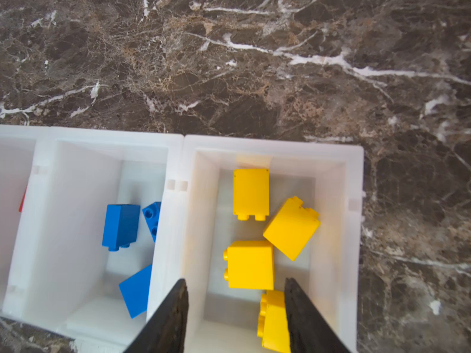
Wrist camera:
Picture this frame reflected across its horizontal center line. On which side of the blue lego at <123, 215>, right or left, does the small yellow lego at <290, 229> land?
Right
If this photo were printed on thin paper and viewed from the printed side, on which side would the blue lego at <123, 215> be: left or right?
Left
